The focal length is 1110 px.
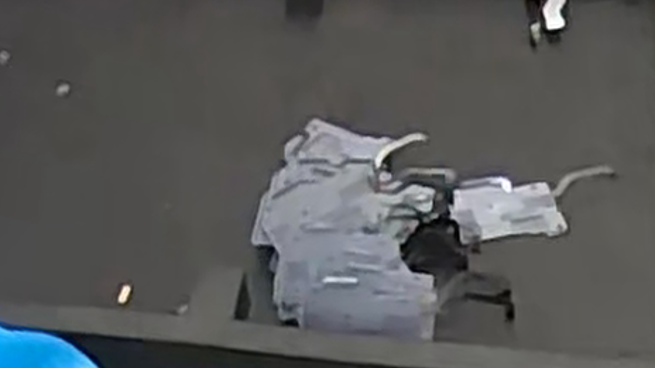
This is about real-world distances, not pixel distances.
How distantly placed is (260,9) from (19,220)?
18.8 cm

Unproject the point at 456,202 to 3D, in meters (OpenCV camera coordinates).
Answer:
(0.061, 0.009, 0.524)

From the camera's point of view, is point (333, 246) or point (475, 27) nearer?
point (333, 246)

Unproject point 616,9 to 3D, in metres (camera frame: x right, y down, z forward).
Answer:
(0.158, -0.096, 0.609)

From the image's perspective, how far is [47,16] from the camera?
62.3 cm

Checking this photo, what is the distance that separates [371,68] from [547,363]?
0.730ft

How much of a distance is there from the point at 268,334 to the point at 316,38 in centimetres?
22.4

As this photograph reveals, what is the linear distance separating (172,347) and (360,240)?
0.090 meters

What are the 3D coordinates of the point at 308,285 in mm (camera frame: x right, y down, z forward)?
(-8, 43, 473)

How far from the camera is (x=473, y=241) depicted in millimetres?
508

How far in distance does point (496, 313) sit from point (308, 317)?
81 mm

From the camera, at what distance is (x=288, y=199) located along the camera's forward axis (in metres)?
0.490

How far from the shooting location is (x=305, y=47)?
24.17 inches

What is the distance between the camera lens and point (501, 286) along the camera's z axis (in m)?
0.476

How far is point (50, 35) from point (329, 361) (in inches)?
10.94

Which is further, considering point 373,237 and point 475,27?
point 475,27

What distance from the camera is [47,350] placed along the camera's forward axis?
0.350m

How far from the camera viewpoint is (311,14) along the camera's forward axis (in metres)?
0.629

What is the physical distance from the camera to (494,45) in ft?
1.958

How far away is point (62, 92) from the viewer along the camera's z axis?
581 mm
